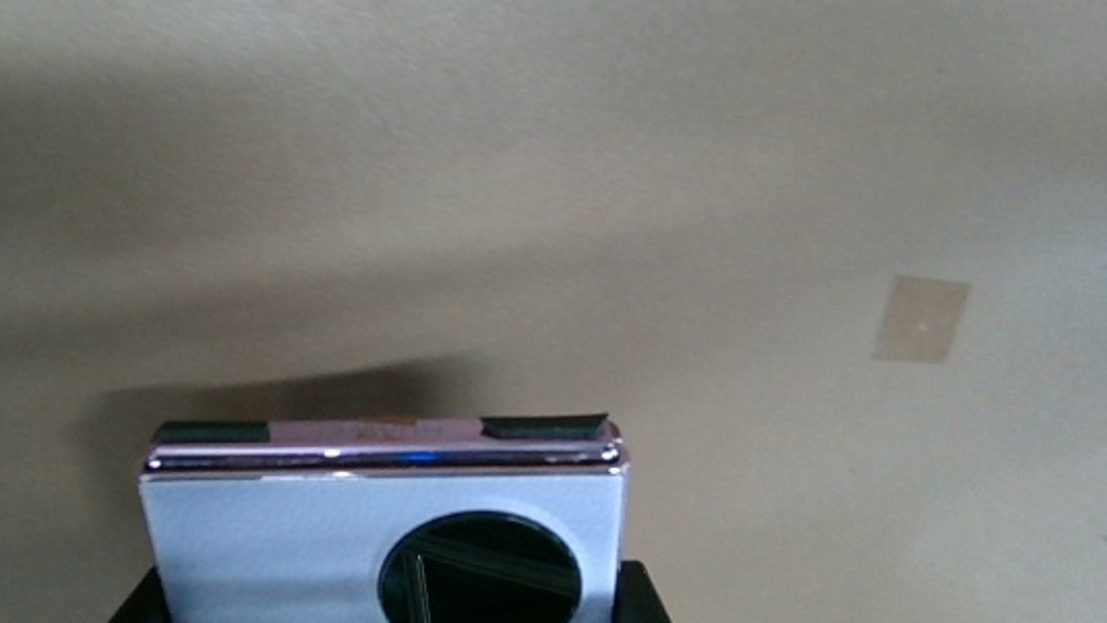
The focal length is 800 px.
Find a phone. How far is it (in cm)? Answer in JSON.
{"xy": [392, 586], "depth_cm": 13.0}
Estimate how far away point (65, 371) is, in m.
0.143
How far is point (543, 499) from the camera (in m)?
0.123
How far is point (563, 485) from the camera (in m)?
0.123
